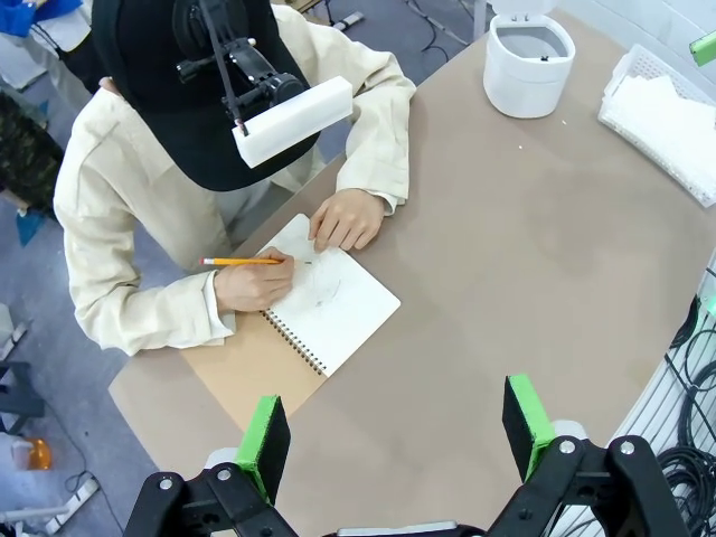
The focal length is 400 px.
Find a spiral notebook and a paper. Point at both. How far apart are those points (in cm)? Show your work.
Spiral notebook: pixel (284, 349), depth ≈ 54.5 cm
Paper: pixel (337, 304), depth ≈ 55.4 cm
Gap across the image ≈ 9.5 cm
Depth gap = 55.4 - 54.5 = 0.9 cm
Total distance = √(gap across the image² + depth gap²) = √(9.5² + 0.9²) = 9.5 cm
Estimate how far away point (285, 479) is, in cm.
48.9
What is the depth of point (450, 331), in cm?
52.5
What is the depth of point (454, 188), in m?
0.589
